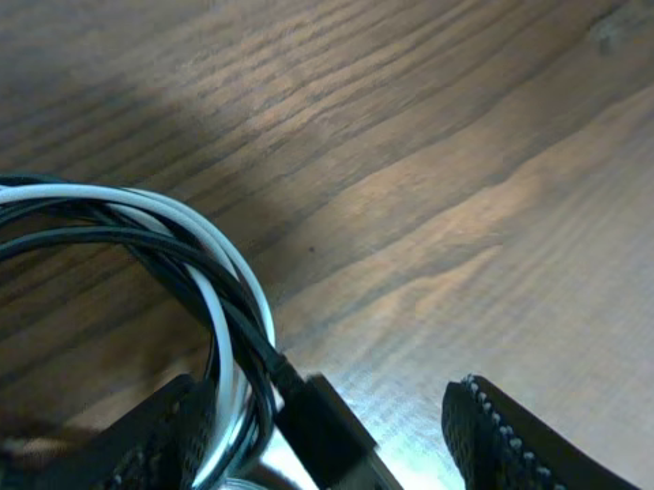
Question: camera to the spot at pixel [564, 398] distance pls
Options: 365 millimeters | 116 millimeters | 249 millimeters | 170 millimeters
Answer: 170 millimeters

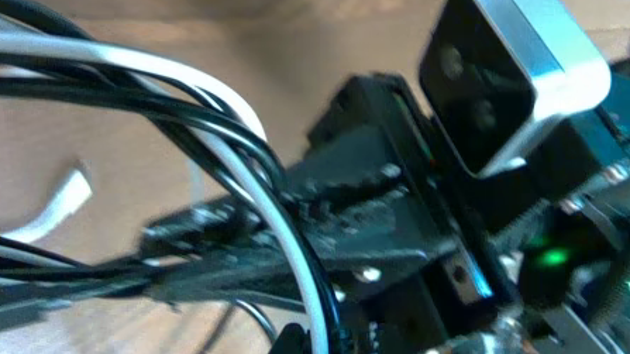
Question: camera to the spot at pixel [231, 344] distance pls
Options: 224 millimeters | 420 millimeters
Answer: 420 millimeters

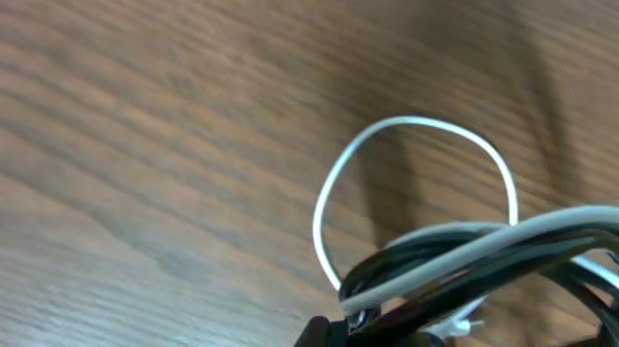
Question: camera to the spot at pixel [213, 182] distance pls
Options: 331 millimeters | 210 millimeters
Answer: 210 millimeters

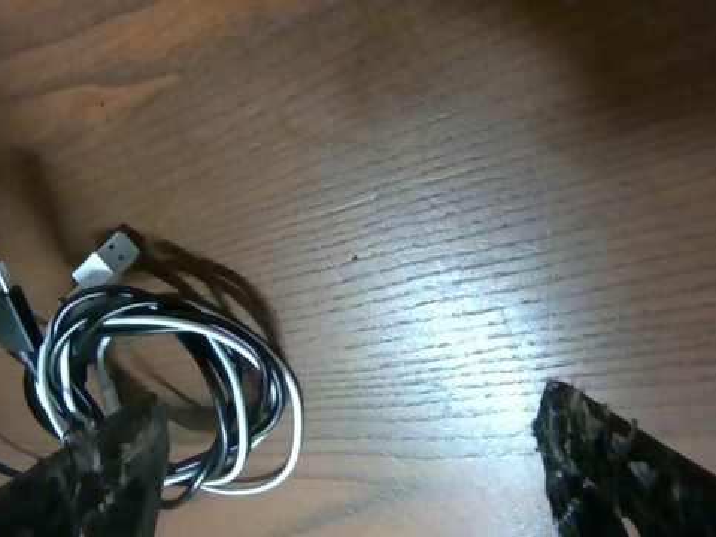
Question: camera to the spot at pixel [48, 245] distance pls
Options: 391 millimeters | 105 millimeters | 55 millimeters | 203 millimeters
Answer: 203 millimeters

